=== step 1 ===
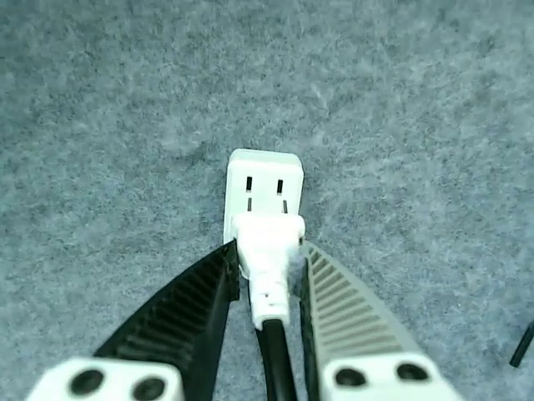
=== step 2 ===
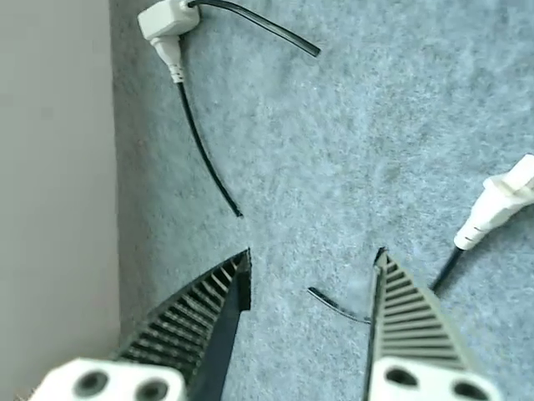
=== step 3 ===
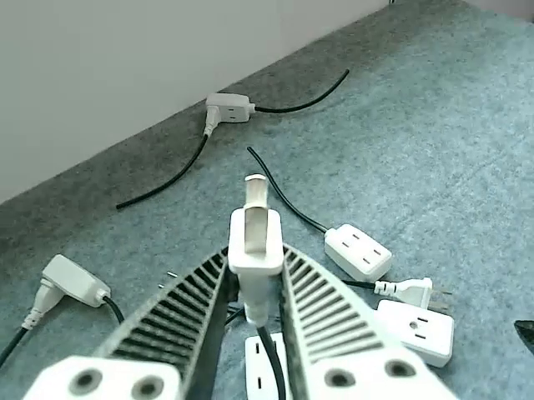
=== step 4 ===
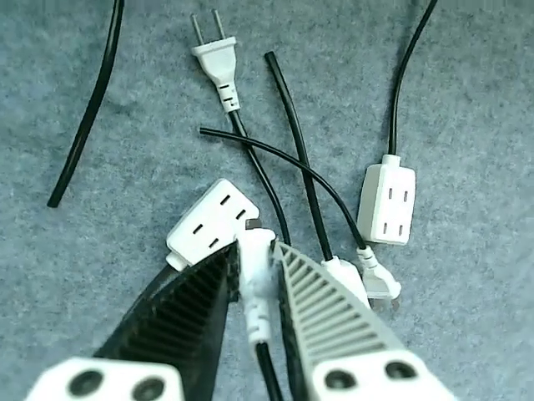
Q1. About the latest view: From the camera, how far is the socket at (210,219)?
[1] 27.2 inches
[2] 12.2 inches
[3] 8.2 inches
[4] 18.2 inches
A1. 3

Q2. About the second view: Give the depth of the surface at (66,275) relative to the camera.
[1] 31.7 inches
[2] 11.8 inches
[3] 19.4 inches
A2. 3

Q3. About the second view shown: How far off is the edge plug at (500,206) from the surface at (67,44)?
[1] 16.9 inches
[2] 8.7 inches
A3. 1

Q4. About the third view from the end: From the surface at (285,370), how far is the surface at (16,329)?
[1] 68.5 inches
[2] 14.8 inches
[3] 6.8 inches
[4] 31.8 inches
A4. 2

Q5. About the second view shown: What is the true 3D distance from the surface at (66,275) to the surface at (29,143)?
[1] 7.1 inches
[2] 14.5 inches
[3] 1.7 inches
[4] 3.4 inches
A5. 1

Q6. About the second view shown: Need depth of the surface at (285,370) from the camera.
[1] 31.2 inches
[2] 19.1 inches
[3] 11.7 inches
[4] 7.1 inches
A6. 3

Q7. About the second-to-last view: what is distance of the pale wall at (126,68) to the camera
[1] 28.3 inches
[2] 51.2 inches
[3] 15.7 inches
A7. 3

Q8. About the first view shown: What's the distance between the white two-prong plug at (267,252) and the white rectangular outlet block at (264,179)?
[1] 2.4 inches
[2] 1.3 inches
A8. 2

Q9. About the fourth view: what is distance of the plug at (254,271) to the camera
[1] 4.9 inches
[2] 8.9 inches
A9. 1

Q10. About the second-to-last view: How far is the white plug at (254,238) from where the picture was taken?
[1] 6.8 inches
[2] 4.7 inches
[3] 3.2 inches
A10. 2

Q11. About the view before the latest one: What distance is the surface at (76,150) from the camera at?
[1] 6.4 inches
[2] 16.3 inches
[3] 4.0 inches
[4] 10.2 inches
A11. 2

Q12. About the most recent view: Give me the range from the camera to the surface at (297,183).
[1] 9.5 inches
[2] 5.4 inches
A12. 1

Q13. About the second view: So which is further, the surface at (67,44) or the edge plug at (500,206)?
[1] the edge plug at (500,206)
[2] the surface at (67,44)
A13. 2

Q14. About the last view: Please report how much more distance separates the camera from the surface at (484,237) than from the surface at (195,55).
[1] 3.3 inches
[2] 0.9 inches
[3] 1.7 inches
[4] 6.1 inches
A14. 1

